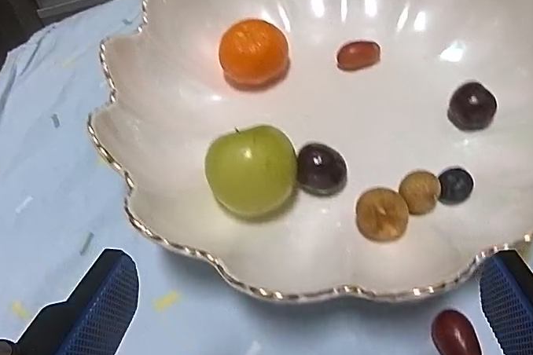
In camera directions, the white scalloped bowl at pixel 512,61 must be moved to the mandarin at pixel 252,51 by 16.8 cm left, 0.5 cm up and 0.9 cm forward.
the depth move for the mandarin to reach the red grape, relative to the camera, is closer
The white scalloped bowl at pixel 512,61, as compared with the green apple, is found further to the right in the image.
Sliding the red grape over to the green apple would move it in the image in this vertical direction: up.
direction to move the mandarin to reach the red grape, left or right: right
